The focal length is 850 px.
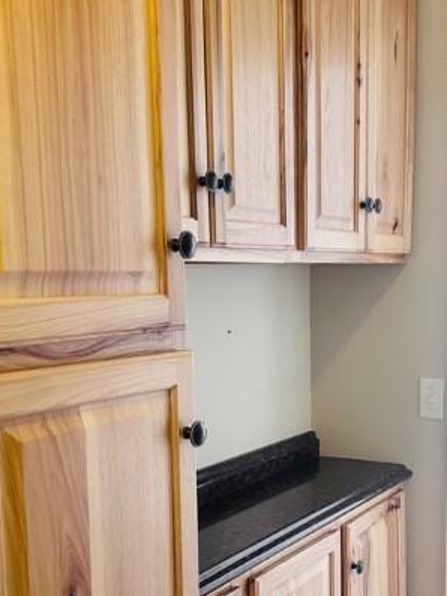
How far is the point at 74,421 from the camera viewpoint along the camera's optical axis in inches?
42.9

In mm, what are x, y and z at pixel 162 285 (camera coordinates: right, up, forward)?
(-89, 16, 1284)

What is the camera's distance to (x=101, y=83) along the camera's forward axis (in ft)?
3.82

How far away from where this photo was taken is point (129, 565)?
1.17m

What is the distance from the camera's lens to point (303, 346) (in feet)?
8.90

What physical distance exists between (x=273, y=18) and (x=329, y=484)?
3.88 ft

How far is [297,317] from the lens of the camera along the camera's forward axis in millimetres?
2678

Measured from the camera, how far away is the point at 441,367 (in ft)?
8.19

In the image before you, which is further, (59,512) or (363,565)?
(363,565)

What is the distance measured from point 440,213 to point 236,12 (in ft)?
3.37

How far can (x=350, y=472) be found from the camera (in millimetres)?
2441

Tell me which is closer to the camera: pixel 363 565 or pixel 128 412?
pixel 128 412

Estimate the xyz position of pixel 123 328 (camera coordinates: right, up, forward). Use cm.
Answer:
(-14, -4, 120)

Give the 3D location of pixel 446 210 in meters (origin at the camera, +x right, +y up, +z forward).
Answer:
(0.65, 0.25, 2.50)

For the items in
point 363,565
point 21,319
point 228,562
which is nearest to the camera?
point 21,319

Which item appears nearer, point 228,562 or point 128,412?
point 128,412

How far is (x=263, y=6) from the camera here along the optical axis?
1837 mm

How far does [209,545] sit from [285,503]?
1.31 feet

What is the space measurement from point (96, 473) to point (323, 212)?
1115 millimetres

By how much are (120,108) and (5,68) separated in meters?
0.21

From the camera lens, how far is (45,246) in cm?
107

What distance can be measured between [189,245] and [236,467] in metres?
1.10

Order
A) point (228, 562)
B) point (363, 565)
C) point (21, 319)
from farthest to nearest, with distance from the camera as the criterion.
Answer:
point (363, 565) → point (228, 562) → point (21, 319)
